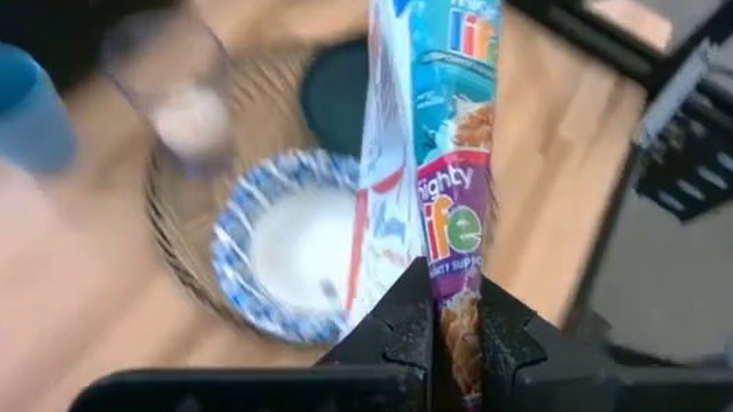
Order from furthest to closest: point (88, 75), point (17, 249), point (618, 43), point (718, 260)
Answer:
point (718, 260), point (618, 43), point (88, 75), point (17, 249)

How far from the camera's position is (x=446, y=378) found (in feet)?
0.262

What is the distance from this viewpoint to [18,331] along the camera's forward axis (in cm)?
39.6

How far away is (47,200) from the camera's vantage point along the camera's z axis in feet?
1.454

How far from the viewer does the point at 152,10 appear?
514 millimetres

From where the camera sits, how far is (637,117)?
61.3 centimetres

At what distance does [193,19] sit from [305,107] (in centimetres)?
19.9

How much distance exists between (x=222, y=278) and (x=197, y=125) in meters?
0.133

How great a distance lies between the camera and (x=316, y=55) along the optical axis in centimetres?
52.5

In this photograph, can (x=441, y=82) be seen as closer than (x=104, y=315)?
Yes

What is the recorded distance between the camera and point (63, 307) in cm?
40.8

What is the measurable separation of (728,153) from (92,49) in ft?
2.816

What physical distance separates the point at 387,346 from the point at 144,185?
0.459 meters

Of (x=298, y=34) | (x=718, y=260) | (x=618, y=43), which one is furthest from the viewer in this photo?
(x=718, y=260)

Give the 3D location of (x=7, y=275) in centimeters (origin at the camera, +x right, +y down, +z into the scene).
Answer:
(-31.5, 6.1, 41.2)

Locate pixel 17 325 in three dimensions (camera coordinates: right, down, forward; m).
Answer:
(-0.296, 0.101, 0.398)

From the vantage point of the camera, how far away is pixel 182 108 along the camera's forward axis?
1.168 feet

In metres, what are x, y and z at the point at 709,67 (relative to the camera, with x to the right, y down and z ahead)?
(0.477, -0.192, 0.573)

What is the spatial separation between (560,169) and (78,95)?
565 millimetres

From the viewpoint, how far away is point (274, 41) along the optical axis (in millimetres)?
561

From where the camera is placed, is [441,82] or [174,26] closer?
[441,82]

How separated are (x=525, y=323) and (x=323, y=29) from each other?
57.7cm

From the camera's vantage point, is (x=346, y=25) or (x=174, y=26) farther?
(x=346, y=25)
